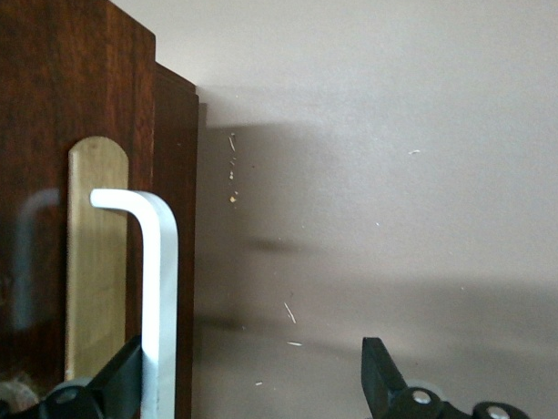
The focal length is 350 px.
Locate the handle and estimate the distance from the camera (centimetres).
(161, 290), 13.5 centimeters
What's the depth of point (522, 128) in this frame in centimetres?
Close to 21.8 centimeters.
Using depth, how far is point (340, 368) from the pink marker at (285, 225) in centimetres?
No pink marker in view, so I can't say.
